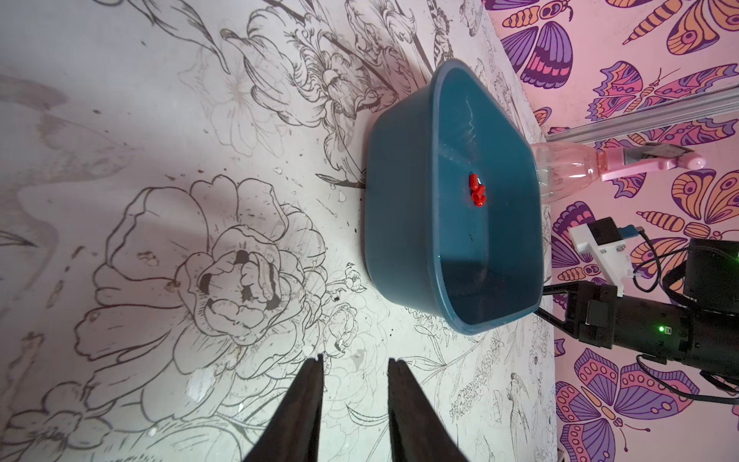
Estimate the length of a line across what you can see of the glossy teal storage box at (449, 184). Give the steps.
Actual span: about 14.6 cm
Edge pixels: (444, 63), (457, 331)
Apparent span = sqrt((457 - 444)^2 + (331 - 63)^2) = 268 px
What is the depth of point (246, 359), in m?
0.13
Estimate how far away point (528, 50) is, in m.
0.50
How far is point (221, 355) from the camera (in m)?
0.12
